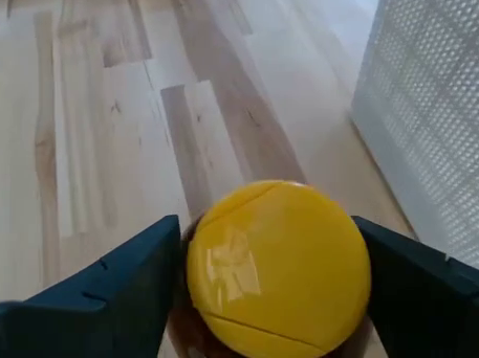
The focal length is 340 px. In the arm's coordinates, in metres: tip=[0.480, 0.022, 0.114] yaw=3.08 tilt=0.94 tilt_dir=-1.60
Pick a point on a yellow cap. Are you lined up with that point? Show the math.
Yellow cap: pixel (279, 281)
Spot straight below the gripper: (268, 229)
Offset right in the picture ~ 0.000 m
Offset up in the picture ~ -0.022 m
Picture right, in the arm's axes = (cos(yaw), sin(yaw)) = (cos(3.08), sin(3.08)) = (-0.998, 0.062)
Picture up, in the arm's axes = (-sin(yaw), cos(yaw)) = (-0.062, -0.998)
Move = offset right * picture right + offset up * picture up = 0.000 * (-0.998, 0.062) + (-0.022) * (-0.062, -0.998) = (0.001, 0.022) m
Target = tip + move = (0.480, 0.022) + (0.001, 0.022) = (0.481, 0.044) m
Length of the move = sqrt(0.001**2 + 0.022**2) = 0.022 m
Lined up (within 0.02 m)? 0.022 >= 0.02, so no
